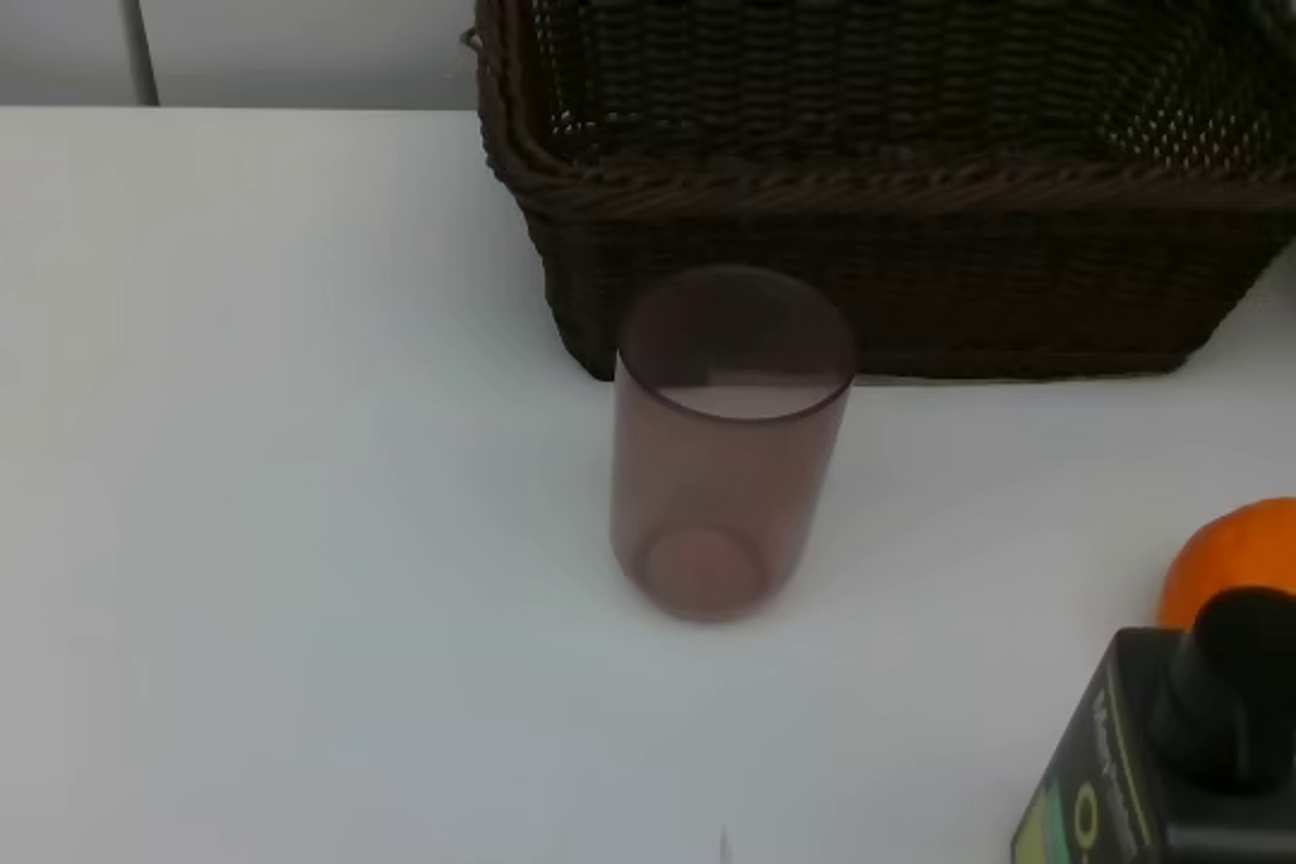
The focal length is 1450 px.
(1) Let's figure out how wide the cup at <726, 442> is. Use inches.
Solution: ~2.5 in.
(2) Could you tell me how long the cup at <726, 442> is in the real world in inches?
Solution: ~4.3 in.
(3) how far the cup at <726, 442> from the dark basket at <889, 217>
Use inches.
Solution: ~4.7 in.
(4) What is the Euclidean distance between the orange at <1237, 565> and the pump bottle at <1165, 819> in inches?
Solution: ~6.2 in.
